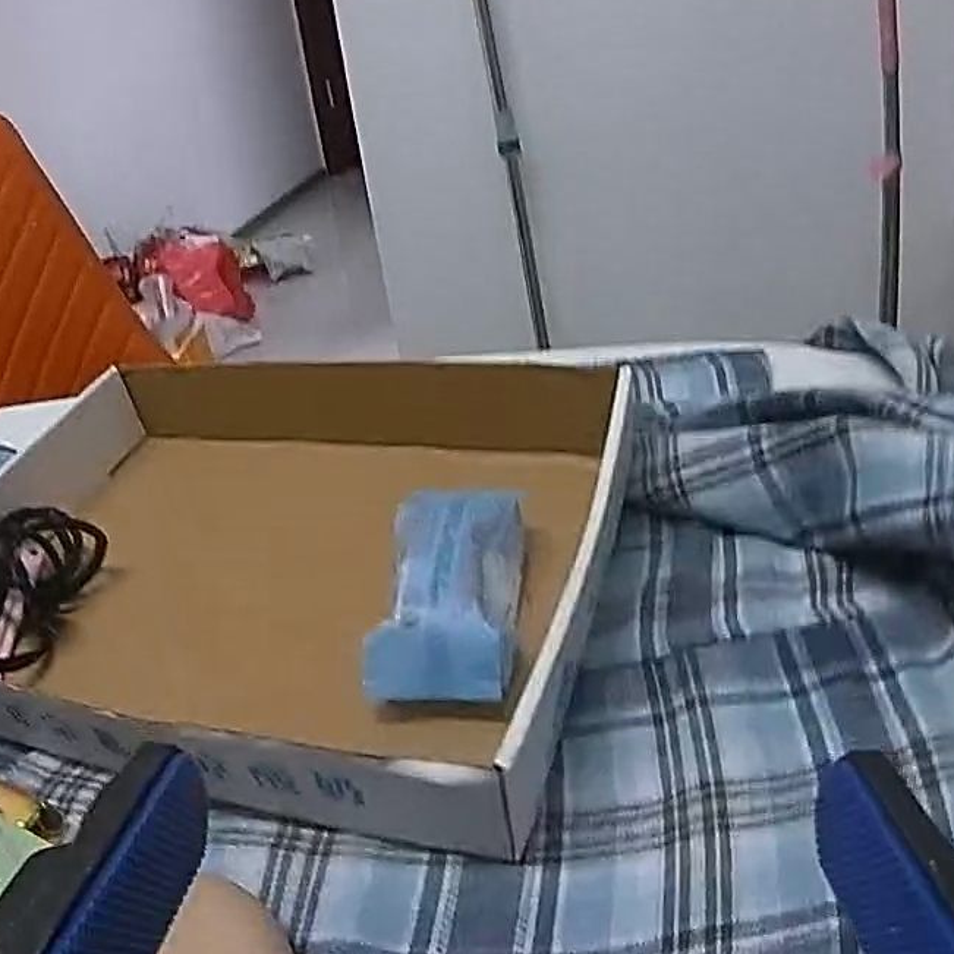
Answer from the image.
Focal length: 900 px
Is the breadth of the blue packet at (449, 592) smaller than 6.3 cm? Write 1 for yes and 0 for no.

1

Estimate how far from the lens the plaid cloth at (874, 710) is. Measure in centimetres.

23.7

